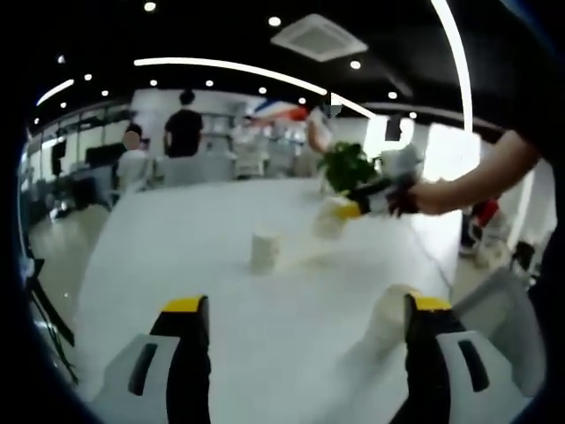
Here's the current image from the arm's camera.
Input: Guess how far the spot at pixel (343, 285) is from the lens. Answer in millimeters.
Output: 363 mm
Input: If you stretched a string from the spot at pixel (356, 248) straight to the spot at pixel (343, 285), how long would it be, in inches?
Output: 6.9 in
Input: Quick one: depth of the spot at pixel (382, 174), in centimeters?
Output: 34.7 cm
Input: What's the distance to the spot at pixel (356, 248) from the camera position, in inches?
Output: 20.3 in
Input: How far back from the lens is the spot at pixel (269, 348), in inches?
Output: 8.4 in
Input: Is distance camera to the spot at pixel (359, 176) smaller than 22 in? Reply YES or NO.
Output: NO
